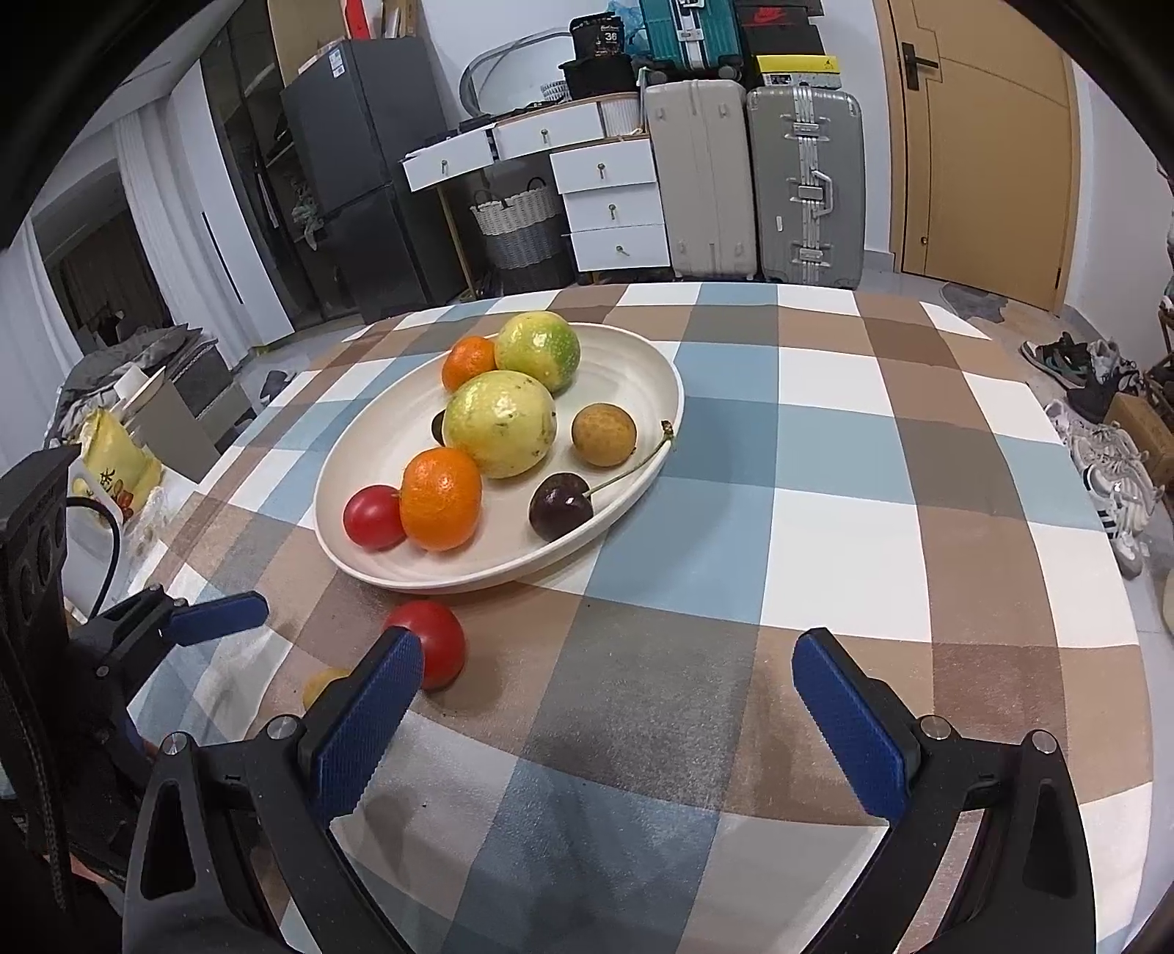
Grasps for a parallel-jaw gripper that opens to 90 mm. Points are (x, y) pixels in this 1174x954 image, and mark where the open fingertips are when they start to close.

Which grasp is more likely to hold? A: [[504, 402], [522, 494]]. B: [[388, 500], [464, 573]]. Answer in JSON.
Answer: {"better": "A", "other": "blocked"}

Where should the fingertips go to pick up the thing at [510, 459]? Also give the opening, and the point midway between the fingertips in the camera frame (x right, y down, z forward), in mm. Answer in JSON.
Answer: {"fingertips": [[432, 441], [588, 459]], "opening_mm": 88, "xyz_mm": [-48, -27, 196]}

